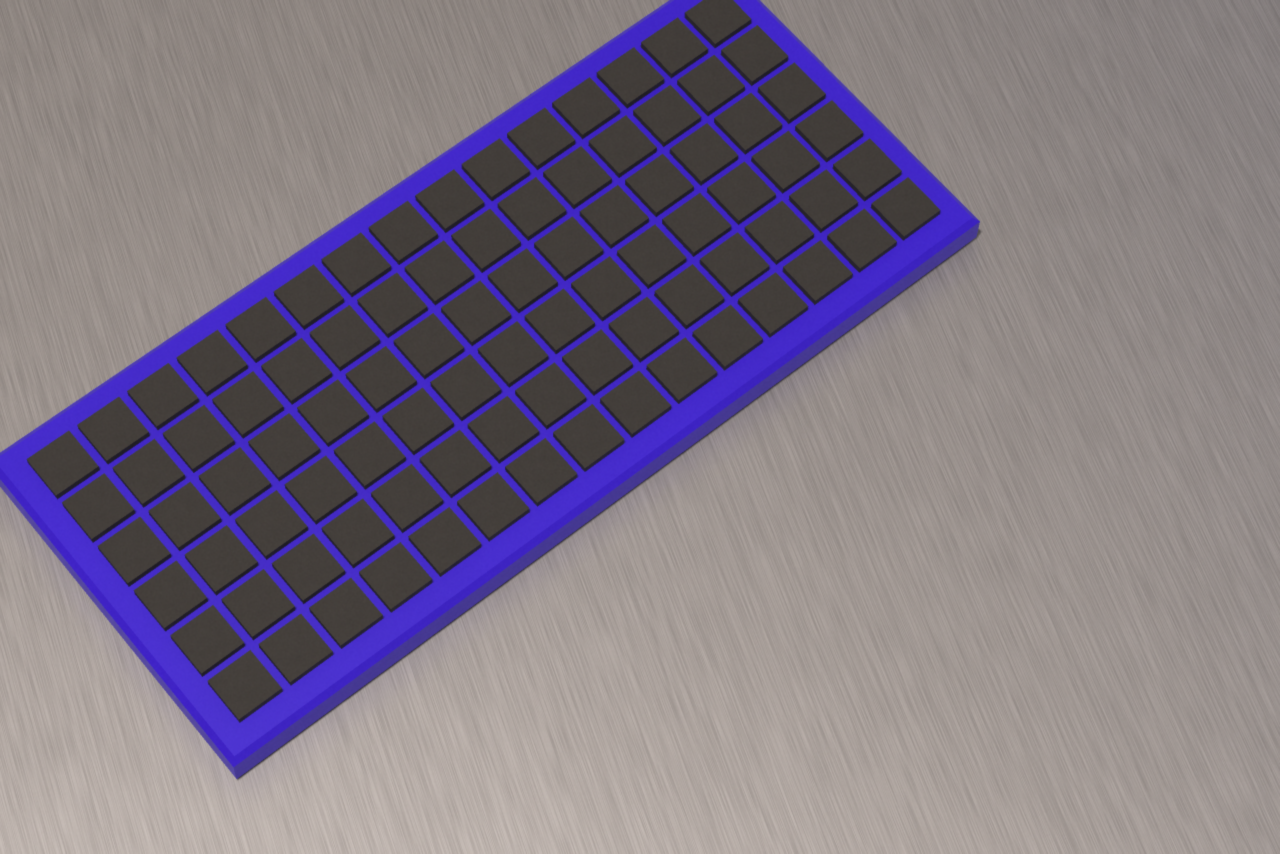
please estimate depth for pixel (x=348, y=638) -> 95.8cm.
What is the distance between the keyboard at (x=476, y=365) and pixel (x=740, y=17), measured point to point? -> 15.8cm.
Where along the depth axis is pixel (x=907, y=395), counting from the camera? -> 101.9cm.
Give me the depth of the keyboard at (x=476, y=365). -> 100.1cm.
What's the distance to pixel (x=528, y=365) from the camera position? -> 100.2cm.
Pixel (x=635, y=321): less than 43cm from camera? -> No.
camera to pixel (x=219, y=733) distance pls -> 94.7cm.
Pixel (x=783, y=261) closer than 70cm to the lens? -> No.
